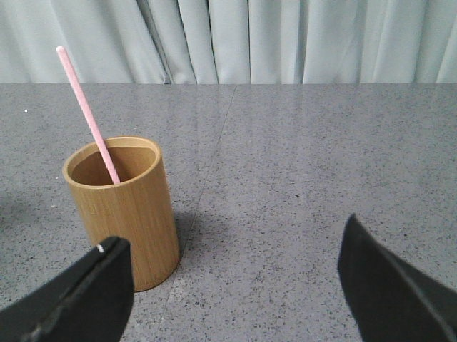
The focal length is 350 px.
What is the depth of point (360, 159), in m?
0.504
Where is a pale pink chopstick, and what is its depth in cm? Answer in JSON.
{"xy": [61, 50], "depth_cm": 30.6}
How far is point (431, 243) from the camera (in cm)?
37.1
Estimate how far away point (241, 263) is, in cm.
36.4
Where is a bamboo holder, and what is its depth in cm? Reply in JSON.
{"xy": [131, 209], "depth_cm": 28.9}
